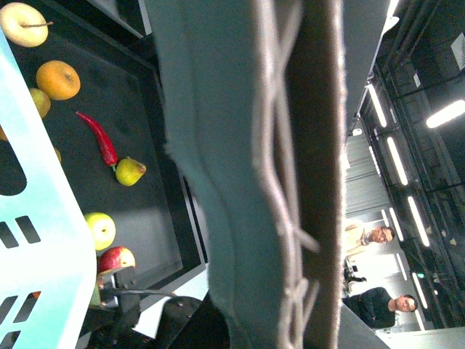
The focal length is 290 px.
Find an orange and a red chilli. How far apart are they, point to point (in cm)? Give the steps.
Orange: pixel (57, 78), depth ~ 58.1 cm
Red chilli: pixel (107, 148), depth ~ 70.7 cm
Difference across the image ~ 13.9 cm
Depth difference = 70.7 - 58.1 = 12.6 cm
Total distance = sqrt(difference across the image**2 + depth difference**2) = sqrt(13.9**2 + 12.6**2) = 18.8 cm
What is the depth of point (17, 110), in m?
0.187
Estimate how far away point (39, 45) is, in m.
0.632
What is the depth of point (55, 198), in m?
0.203
